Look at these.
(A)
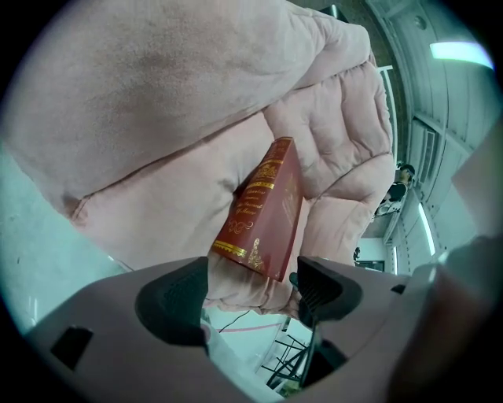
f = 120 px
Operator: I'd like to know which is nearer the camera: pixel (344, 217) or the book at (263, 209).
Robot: The book at (263, 209)
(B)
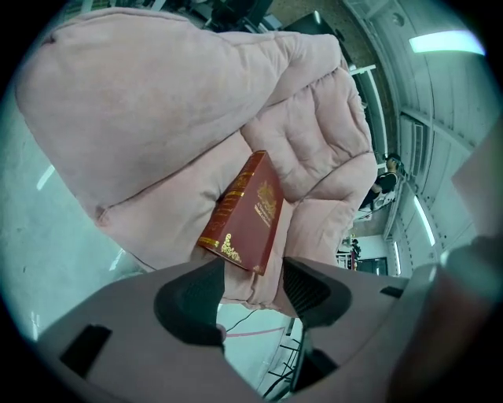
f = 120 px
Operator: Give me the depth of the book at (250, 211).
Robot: 22.6 cm
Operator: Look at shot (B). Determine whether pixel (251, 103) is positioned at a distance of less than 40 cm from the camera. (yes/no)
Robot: Yes
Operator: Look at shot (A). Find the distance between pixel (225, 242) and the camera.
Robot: 12.9 cm
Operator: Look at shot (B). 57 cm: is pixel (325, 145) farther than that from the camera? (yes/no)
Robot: No
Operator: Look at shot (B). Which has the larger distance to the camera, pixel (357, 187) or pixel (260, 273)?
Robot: Pixel (357, 187)
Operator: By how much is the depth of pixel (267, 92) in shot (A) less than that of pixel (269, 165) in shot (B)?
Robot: 19.8 cm
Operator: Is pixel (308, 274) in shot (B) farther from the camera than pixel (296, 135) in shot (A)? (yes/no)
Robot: No
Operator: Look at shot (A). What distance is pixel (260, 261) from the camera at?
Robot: 13.9 cm
